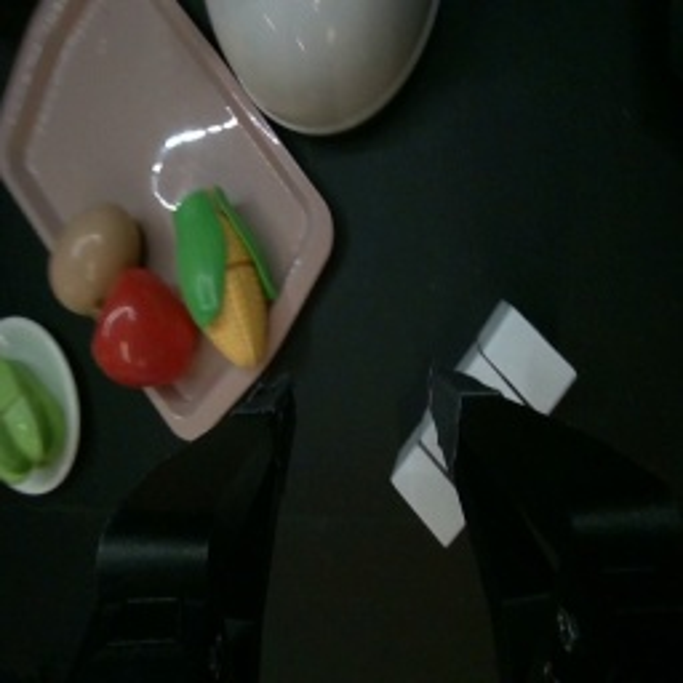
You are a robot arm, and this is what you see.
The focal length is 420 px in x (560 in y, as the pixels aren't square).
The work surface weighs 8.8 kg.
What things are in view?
Pink tray, toy corn, round red toy, round tan toy, green toy on white dish, white rounded object, white blocks, gripper
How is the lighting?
Dim, with some glare
quick check: the point at [230, 121] or the point at [465, 92] closer to cam?
The point at [465, 92].
depth of the pink tray located at [110, 137]
A rough figure will do. Write numbers in words.
Twenty-eight centimetres.
So how far away from us is the point at [268, 276] in this picture? A rough figure will do. Write numbers in words.
Twenty-three centimetres.
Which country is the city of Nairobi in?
Nairobi is in Kenya.
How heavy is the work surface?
8.8 kg
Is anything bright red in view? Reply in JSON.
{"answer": "yes"}
